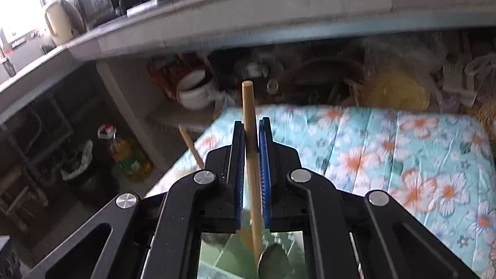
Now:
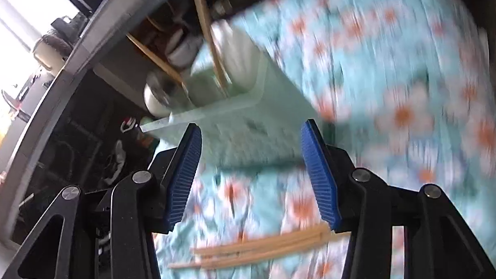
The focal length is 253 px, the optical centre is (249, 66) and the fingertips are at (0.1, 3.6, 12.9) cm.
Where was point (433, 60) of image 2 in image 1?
[469, 255]
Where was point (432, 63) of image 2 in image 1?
[467, 258]
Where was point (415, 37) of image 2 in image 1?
[462, 222]
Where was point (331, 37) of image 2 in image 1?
[387, 192]
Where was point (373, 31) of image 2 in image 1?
[429, 202]
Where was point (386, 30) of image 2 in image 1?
[441, 206]
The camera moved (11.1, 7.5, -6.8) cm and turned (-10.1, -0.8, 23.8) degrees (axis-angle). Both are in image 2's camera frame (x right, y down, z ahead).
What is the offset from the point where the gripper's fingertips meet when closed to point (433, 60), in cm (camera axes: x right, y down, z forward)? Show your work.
In image 1: (469, 255)
Lens distortion: too large to triangulate
Depth by eye ≈ 22.7 cm
Right of the camera ≈ 20.5 cm
Down from the camera ≈ -0.8 cm
From the fingertips = (right, down, depth) - fingertips = (20.5, -0.8, 22.7) - (0.1, 3.6, 12.9) = (20.4, -4.4, 9.8) cm
If I closed now, would that point be between the fingertips? no
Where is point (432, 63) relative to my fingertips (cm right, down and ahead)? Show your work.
In image 1: (467, 258)
Lens distortion: too large to triangulate
Depth by eye ≈ 22.7 cm
Right of the camera ≈ 20.4 cm
Down from the camera ≈ -0.4 cm
From the fingertips = (right, down, depth) - fingertips = (20.4, -0.4, 22.7) - (0.1, 3.6, 12.9) = (20.3, -4.0, 9.8) cm
If I closed now, would that point be between the fingertips? no
